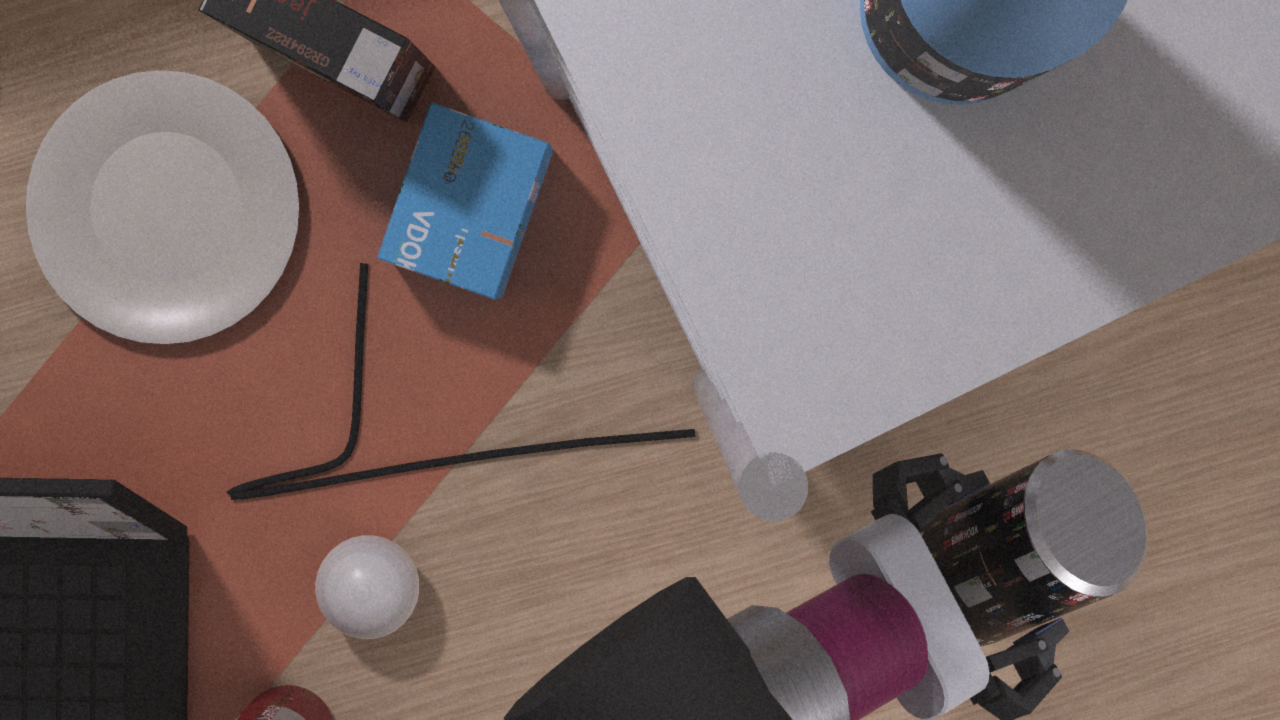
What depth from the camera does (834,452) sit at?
0.731 metres

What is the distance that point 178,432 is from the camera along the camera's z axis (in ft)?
4.636

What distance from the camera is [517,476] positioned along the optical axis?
1414 mm

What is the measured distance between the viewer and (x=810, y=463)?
731 mm

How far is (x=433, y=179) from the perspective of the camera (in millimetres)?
1335

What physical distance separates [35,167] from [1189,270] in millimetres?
831

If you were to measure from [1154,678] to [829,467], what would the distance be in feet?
0.715

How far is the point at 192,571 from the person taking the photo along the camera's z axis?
1.416 metres

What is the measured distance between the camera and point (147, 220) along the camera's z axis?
4.610ft

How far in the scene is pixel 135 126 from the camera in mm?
1400

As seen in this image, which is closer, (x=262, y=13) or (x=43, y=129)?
(x=262, y=13)

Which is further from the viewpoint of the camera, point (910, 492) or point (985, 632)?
point (910, 492)

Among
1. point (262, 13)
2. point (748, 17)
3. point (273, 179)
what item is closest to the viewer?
point (748, 17)

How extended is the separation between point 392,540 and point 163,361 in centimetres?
16.2

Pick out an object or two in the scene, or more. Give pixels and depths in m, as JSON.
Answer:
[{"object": "plate", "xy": [162, 207], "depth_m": 1.405}]

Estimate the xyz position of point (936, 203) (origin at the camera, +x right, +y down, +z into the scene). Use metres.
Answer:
(0.086, -0.045, 0.729)

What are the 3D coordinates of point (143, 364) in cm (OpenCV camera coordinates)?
(-27.8, 0.3, 141.2)

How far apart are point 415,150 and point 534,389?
16.1 cm
